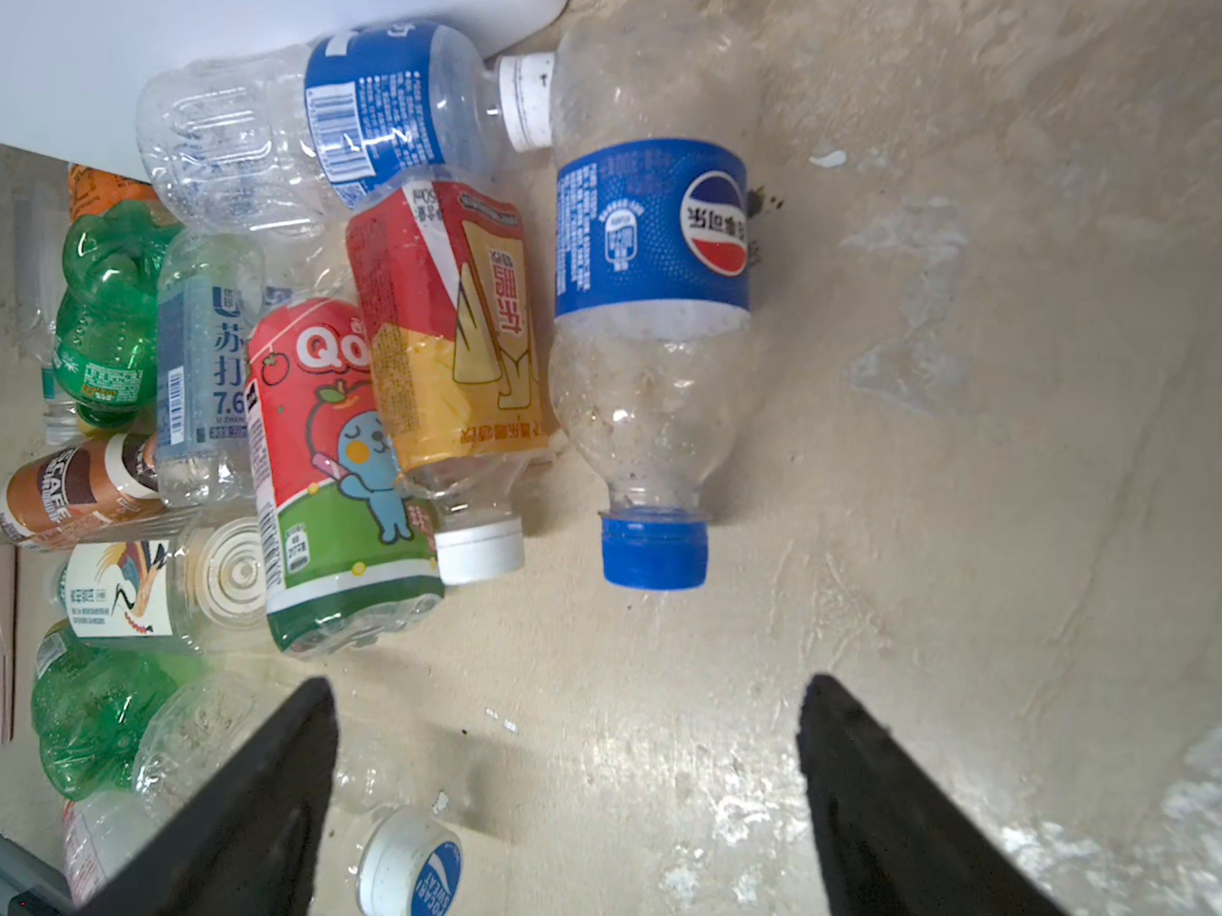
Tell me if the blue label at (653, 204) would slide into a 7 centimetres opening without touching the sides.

yes

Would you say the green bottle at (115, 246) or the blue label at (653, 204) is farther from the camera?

I'd go with the green bottle.

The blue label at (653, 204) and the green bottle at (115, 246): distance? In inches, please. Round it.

Somewhere around 12 inches.

